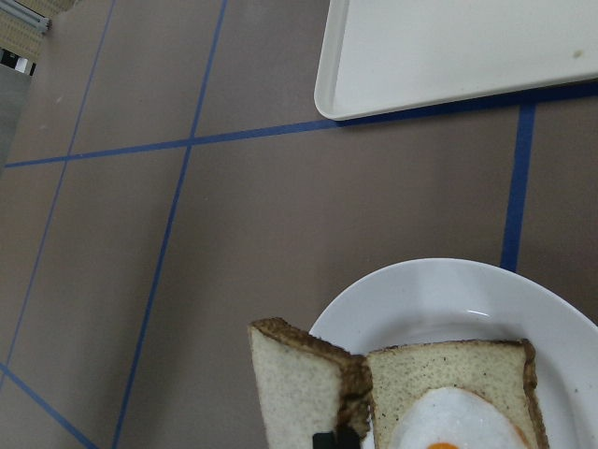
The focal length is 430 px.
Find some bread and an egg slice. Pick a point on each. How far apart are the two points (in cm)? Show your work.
Bread: at (314, 387), depth ≈ 15.4 cm
Egg slice: at (449, 418), depth ≈ 24.9 cm
Gap across the image ≈ 9.8 cm
Depth gap = 24.9 - 15.4 = 9.5 cm
Total distance = √(gap across the image² + depth gap²) = √(9.8² + 9.5²) = 13.6 cm
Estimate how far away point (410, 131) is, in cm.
35.4
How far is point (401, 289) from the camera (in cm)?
29.1
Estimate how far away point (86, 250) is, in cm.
68.2
